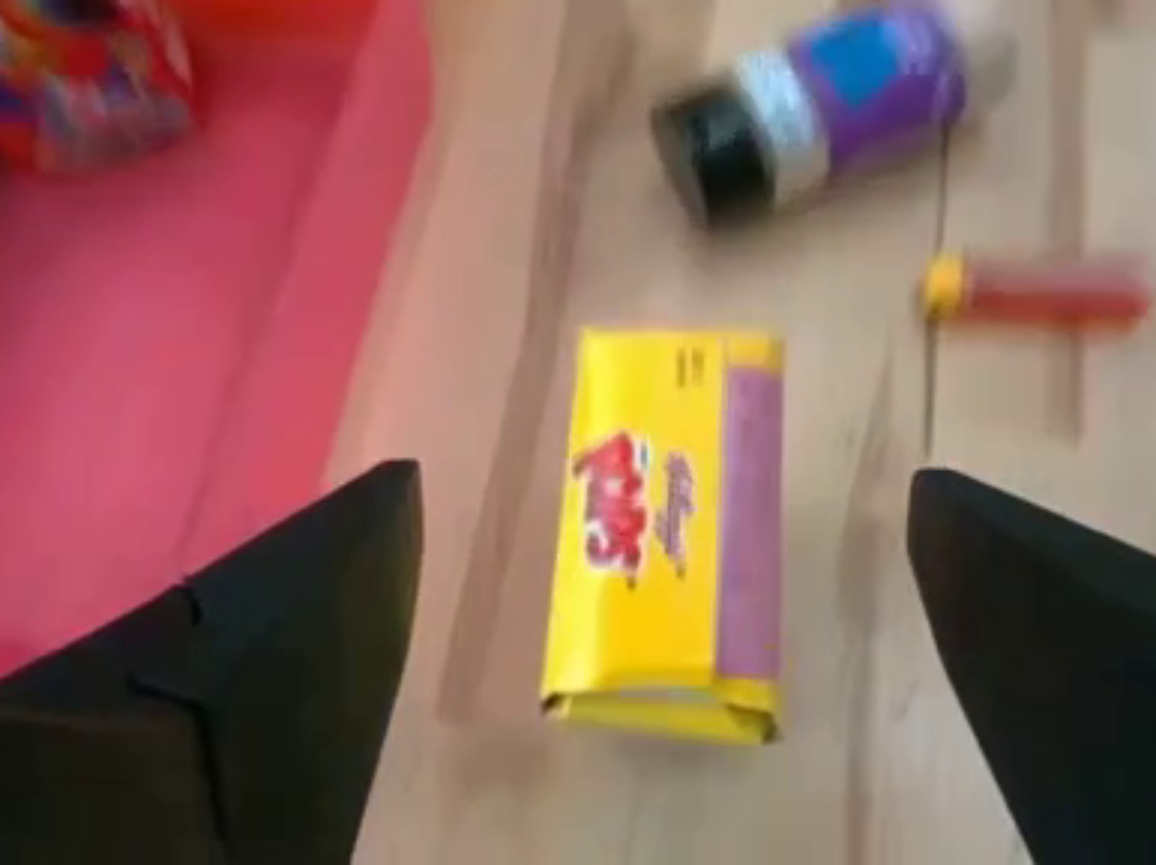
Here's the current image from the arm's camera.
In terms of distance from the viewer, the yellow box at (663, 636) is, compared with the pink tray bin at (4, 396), closer.
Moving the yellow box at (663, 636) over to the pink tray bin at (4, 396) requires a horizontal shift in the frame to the left.
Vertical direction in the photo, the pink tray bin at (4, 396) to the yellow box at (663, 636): down.
